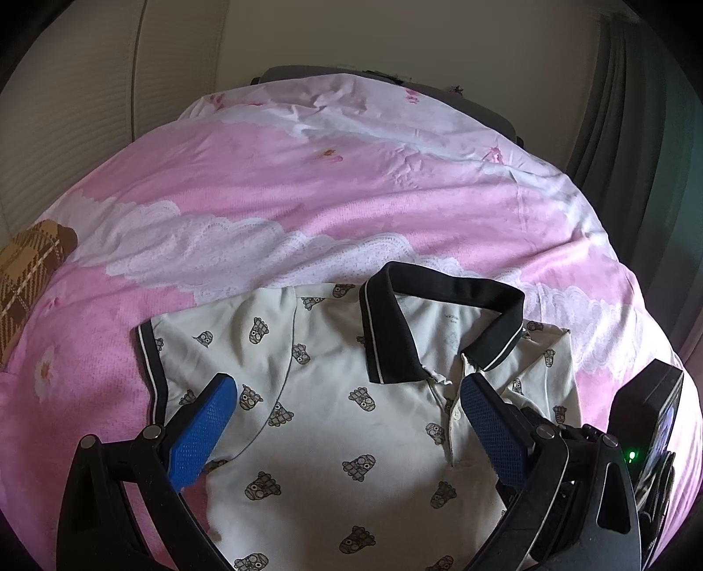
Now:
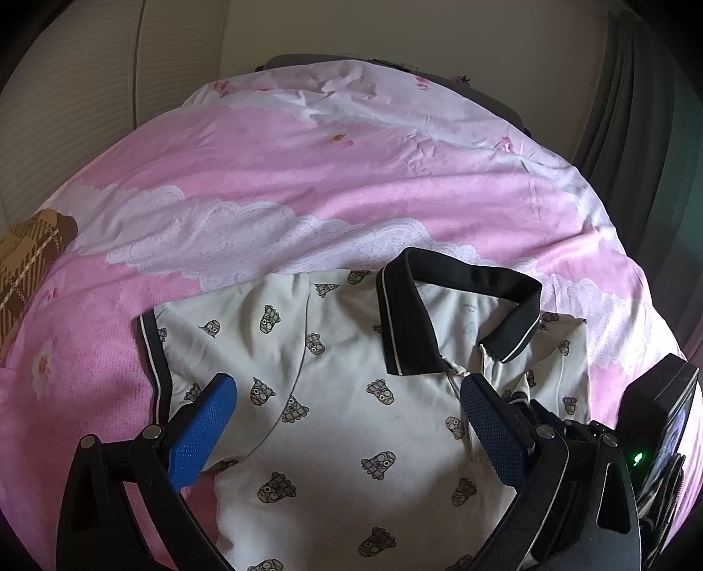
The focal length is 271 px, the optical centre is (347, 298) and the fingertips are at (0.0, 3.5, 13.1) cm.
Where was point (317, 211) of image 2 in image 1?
[306, 227]
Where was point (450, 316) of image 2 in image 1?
[431, 326]
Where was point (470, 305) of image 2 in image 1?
[452, 316]
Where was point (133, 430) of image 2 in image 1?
[132, 432]
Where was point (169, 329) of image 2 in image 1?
[165, 339]
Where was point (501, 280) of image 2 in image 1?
[483, 290]
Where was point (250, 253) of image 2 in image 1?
[241, 268]
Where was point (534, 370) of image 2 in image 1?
[520, 378]
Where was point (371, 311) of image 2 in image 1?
[354, 322]
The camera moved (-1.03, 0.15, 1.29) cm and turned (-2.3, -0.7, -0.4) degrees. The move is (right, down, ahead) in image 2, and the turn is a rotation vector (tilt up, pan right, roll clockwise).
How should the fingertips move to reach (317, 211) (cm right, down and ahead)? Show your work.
Match in image 1: (306, 227)
Lens distortion: small
Without the rotation = (306, 227) rotated by (2.3, 0.7, 0.4) degrees = (309, 215)
Parallax in x = 309 - 317 = -8 px, too small to triangulate
Depth ≈ 27.1 cm
Right of the camera ≈ -3.0 cm
Down from the camera ≈ -9.0 cm
From the fingertips = (right, down, depth) - fingertips = (-3.0, -9.0, 27.1) - (0.0, 3.5, 13.1) = (-3.0, -12.5, 14.0) cm
If I closed now, would that point be between the fingertips? no
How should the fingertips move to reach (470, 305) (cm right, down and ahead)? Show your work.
Match in image 1: (452, 316)
Lens distortion: too large to triangulate
Depth ≈ 23.6 cm
Right of the camera ≈ 11.6 cm
Down from the camera ≈ 0.7 cm
From the fingertips = (right, down, depth) - fingertips = (11.6, 0.7, 23.6) - (0.0, 3.5, 13.1) = (11.6, -2.8, 10.5) cm
If I closed now, would that point be between the fingertips? no
